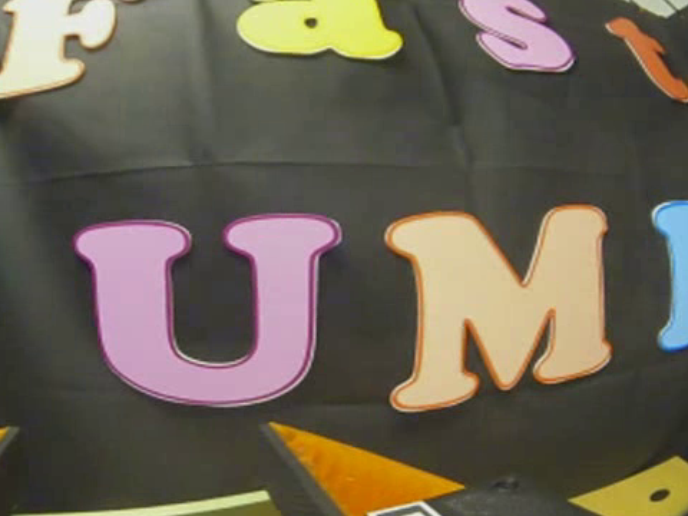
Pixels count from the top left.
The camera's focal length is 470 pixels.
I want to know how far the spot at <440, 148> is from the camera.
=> 0.572 metres
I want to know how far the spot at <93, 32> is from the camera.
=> 0.548 metres
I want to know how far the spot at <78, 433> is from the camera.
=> 0.500 metres
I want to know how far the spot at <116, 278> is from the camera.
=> 0.500 metres
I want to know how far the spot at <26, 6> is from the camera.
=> 0.552 metres
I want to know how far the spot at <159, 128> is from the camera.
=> 0.521 metres
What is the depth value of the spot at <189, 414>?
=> 0.527 metres
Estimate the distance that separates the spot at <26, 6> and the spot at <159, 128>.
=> 0.456 metres
